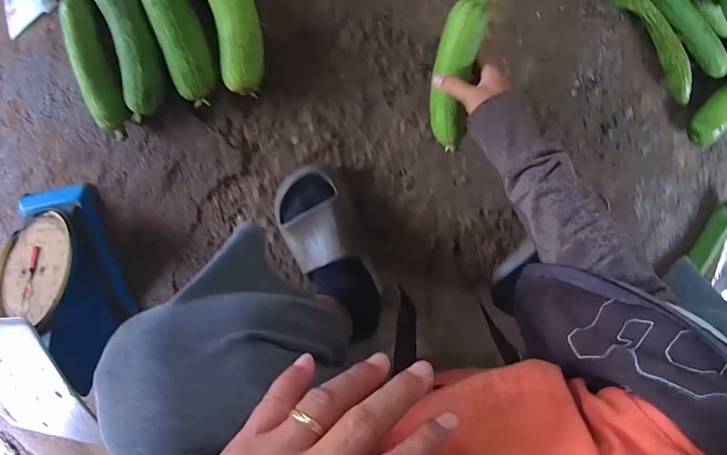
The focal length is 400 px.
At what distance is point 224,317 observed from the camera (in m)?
0.239

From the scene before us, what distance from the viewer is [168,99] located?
0.466 metres

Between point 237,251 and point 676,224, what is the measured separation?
0.829 meters

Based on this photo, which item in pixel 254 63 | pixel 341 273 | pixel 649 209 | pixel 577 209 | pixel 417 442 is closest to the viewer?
pixel 417 442

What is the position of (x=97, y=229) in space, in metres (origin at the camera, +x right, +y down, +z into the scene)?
(-0.437, 0.001, 0.555)

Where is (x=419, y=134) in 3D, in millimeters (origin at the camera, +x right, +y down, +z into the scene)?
(75, -128, 542)

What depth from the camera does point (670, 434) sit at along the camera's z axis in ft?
0.474

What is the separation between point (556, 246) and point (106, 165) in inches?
24.00

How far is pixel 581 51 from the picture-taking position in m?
0.497

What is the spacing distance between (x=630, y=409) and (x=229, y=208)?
1.784 feet

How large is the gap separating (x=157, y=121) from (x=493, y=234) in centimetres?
53.7

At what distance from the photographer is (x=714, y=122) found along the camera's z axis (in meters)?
0.496

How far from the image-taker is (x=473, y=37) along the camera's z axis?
15.69 inches

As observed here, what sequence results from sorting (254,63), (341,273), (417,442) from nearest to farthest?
(417,442), (254,63), (341,273)

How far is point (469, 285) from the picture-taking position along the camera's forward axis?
2.160 feet

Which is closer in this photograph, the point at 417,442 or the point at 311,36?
the point at 417,442

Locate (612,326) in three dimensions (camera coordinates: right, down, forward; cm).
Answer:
(19.9, 7.9, 27.2)

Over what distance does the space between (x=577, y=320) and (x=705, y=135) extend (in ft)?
1.733

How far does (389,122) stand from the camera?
535 mm

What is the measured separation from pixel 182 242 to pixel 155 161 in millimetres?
136

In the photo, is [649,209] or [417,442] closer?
[417,442]

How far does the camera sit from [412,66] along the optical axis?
49.7cm
